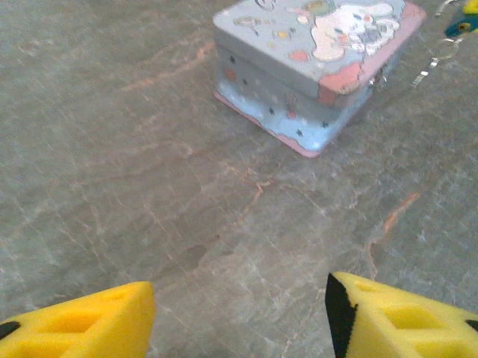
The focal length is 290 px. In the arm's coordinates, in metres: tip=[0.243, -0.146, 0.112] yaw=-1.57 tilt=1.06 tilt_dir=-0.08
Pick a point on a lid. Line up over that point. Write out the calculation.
Lid: at (331, 44)
Going straight down, the gripper lands at: (220, 332)
Offset right in the image ≈ 0.077 m
Offset up in the image ≈ 0.193 m
Image right, in the arm's axes = (cos(yaw), sin(yaw)) = (cos(-1.57), sin(-1.57)) = (0.001, -1.000)
Image up, in the arm's axes = (-sin(yaw), cos(yaw)) = (1.000, 0.001)
Move = offset right × image right + offset up × image up = 0.077 × (0.001, -1.000) + 0.193 × (1.000, 0.001) = (0.193, -0.077) m
New position = tip + move = (0.243, -0.146) + (0.193, -0.077) = (0.436, -0.223) m
Distance to move = √(0.193² + (-0.077)²) = 0.208 m
Already lined up (within 0.02 m)? 0.208 ≥ 0.02, so no
